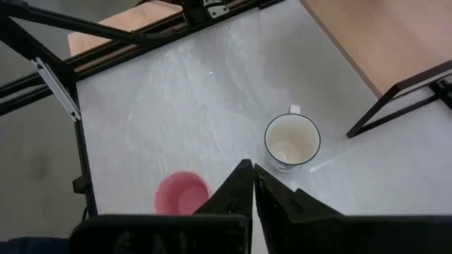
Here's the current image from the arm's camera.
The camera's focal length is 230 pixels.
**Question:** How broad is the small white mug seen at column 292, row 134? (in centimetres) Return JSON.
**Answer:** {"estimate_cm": 8.9}

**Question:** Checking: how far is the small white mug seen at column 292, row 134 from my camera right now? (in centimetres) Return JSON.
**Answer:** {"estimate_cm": 35.8}

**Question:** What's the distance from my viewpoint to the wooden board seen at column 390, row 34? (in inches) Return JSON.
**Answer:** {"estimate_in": 13.7}

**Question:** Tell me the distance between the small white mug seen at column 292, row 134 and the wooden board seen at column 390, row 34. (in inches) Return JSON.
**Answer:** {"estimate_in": 8.4}

